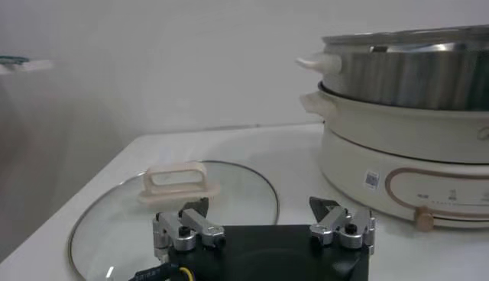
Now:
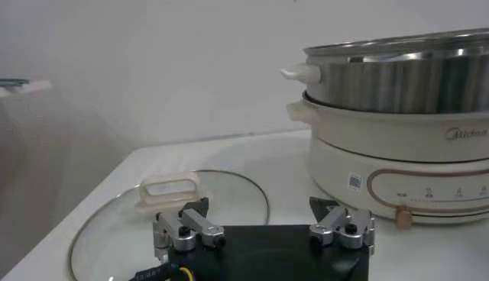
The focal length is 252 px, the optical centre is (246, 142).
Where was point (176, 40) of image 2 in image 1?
[184, 24]
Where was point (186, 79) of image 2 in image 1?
[193, 66]
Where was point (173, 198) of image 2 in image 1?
[179, 188]
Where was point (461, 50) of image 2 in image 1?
out of view
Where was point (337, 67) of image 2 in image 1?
[359, 57]
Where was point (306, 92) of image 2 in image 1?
[321, 83]
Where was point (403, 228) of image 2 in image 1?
[423, 231]
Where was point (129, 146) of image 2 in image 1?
[132, 133]
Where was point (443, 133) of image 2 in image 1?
[476, 132]
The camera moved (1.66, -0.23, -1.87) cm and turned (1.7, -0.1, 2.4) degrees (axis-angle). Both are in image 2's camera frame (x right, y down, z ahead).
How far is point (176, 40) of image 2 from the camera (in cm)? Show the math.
Same point in image 1: (184, 24)
Lens distortion: small
Without the rotation = (184, 24) rotated by (-1.7, 0.1, -2.4) degrees = (181, 36)
Parallax in x = 181 - 176 = 5 px, too small to triangulate
Depth: about 61.5 cm
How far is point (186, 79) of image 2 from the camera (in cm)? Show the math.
Same point in image 1: (193, 66)
Lens distortion: small
Without the rotation = (193, 66) rotated by (-1.7, 0.1, -2.4) degrees = (191, 76)
Parallax in x = 191 - 186 = 5 px, too small to triangulate
Depth: about 64.9 cm
